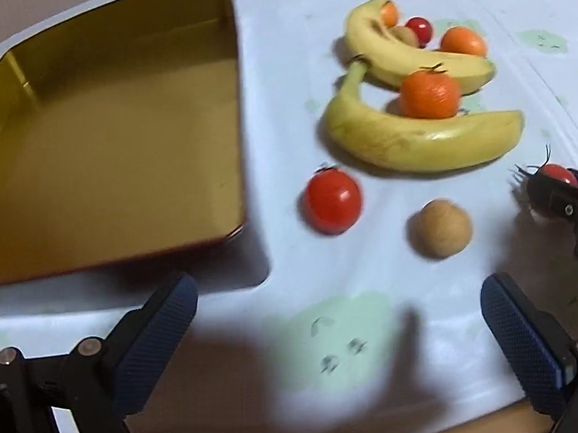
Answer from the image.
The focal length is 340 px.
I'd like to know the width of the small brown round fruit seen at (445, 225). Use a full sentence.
The small brown round fruit seen at (445, 225) is roughly 26 millimeters across.
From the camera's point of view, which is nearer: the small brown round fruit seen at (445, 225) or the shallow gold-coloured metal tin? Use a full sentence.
Looking at the small brown round fruit seen at (445, 225) and the shallow gold-coloured metal tin, the camera sits closer to the small brown round fruit.
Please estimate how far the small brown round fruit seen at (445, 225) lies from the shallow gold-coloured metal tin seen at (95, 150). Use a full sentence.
The direct distance between the small brown round fruit seen at (445, 225) and the shallow gold-coloured metal tin seen at (95, 150) works out to 240 millimeters.
